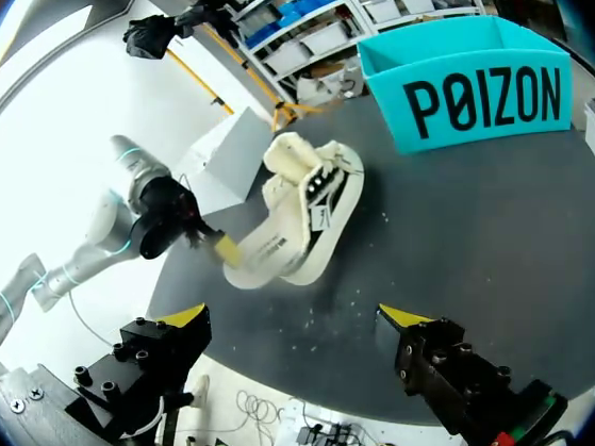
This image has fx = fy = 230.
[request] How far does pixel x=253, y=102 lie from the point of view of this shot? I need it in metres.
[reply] ~2.124 m
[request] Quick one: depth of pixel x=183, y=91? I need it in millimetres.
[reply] ~1612 mm
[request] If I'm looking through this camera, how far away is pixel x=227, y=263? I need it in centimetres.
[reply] ~27.5 cm
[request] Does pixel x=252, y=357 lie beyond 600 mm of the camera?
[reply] No
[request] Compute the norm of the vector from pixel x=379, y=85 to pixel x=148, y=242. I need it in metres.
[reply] ~0.380 m
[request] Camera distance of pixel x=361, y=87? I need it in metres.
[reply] ~1.459 m
